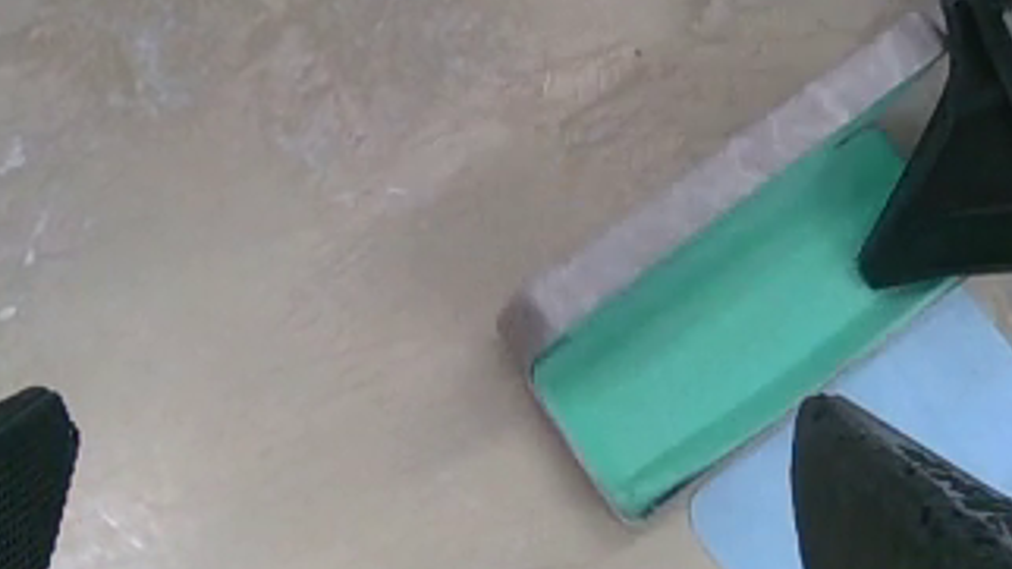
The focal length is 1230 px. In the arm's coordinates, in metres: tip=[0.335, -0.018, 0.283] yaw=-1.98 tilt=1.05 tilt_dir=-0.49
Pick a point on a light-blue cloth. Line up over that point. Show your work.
Light-blue cloth: pixel (947, 381)
Going straight down, the gripper lands at: (353, 463)
Error right in the picture: about 0.215 m
Error up in the picture: about 0.029 m
Picture right, in the arm's axes = (cos(yaw), sin(yaw)) = (cos(-1.98), sin(-1.98)) = (-0.398, -0.917)
Picture up, in the arm's axes = (-sin(yaw), cos(yaw)) = (0.917, -0.398)
Move = error right * picture right + error up * picture up = 0.215 * (-0.398, -0.917) + 0.029 * (0.917, -0.398) = (-0.059, -0.209) m
Target = tip + move = (0.335, -0.018) + (-0.059, -0.209) = (0.276, -0.227) m
Length of the move = sqrt((-0.059)^2 + (-0.209)^2) = 0.217 m
Already lined up (within 0.02 m)? 0.217 >= 0.02, so no
